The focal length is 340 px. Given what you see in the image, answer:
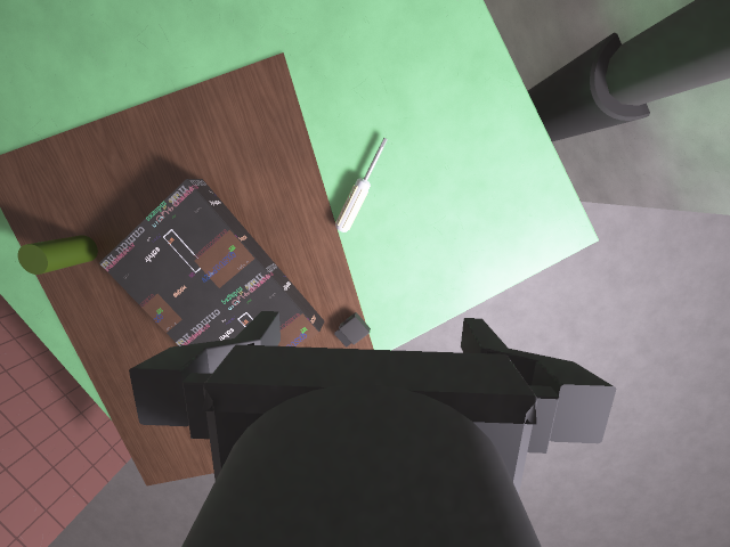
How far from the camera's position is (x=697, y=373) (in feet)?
4.177

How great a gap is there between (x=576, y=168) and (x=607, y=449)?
1375mm

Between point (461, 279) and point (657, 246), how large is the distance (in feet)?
3.789

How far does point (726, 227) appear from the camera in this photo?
1.139 meters

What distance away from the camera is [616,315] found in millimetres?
1239

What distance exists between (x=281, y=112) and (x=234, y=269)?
0.188 m

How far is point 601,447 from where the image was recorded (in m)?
1.379

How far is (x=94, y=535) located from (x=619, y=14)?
102.02 inches

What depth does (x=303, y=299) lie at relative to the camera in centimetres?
43.8

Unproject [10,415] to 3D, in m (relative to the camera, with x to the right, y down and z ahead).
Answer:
(-0.619, 0.248, 0.601)

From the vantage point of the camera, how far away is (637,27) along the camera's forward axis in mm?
309

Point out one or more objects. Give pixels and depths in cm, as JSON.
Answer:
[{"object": "book", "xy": [205, 272], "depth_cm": 40.7}, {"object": "plug", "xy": [353, 329], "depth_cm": 43.3}, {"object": "cylinder", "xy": [57, 254], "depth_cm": 39.2}, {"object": "screwdriver", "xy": [357, 195], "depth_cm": 39.1}]

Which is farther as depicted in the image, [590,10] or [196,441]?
[196,441]

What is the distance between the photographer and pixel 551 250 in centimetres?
40.8

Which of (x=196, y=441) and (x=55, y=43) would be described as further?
(x=196, y=441)

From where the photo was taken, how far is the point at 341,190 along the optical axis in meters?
0.408

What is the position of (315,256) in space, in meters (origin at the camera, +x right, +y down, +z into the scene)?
(-0.062, -0.021, 0.428)

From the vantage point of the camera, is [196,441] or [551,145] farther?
[196,441]
